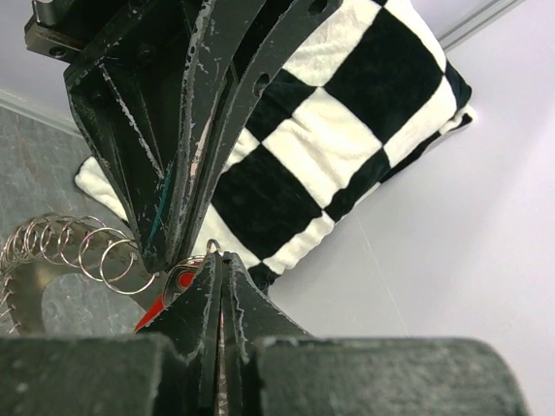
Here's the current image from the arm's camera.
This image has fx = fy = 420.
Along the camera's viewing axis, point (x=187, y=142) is 14cm out.
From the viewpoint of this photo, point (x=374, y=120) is 68cm away.
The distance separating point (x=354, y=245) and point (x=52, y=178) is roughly 57cm.
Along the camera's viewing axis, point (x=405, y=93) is 68cm out.
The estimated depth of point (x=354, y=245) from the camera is 86cm.
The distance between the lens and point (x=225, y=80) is 15cm.
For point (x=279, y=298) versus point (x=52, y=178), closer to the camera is point (x=52, y=178).
